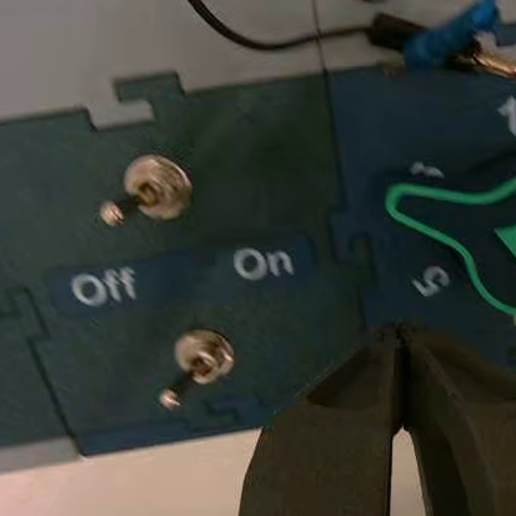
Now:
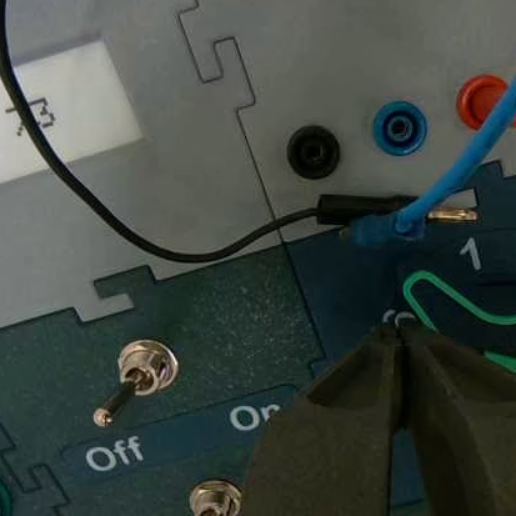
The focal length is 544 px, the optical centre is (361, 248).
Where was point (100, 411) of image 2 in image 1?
[110, 207]
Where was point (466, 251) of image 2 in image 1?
[506, 112]
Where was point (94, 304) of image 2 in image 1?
[110, 108]
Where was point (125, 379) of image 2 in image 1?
[135, 193]
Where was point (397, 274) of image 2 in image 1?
[435, 122]
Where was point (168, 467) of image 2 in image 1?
[160, 309]
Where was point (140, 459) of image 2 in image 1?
[132, 296]
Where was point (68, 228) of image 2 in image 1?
[96, 14]
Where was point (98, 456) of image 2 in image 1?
[86, 286]
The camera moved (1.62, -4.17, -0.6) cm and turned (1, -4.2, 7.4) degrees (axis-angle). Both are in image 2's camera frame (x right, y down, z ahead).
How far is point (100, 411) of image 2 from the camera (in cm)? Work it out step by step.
Match in image 1: (110, 207)
Lens distortion: small
Without the rotation = (110, 207) rotated by (-1, 4.2, -7.4) degrees = (154, 247)
Disparity in y = 247 − 411 = -164 px
Pixels from centre = 247 − 248 = -1 px
Depth = (focal length × move down − pixels from centre × move ahead) / disparity = (544 × (-4.17) − (-1) × (-0.6)) / (-164) = (-2268.48 − 0.6) / (-164) = -2269.08 / (-164) = 13.8 cm
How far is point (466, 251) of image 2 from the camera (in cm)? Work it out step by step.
Match in image 1: (506, 112)
Lens distortion: small
Without the rotation = (506, 112) rotated by (-1, 4.2, -7.4) degrees = (530, 99)
Disparity in y = 99 − 251 = -152 px
Pixels from centre = 99 − 248 = -149 px
Depth = (focal length × move down − pixels from centre × move ahead) / disparity = (544 × (-4.17) − (-149) × (-0.6)) / (-152) = (-2268.48 − 89.4) / (-152) = -2357.88 / (-152) = 15.5 cm
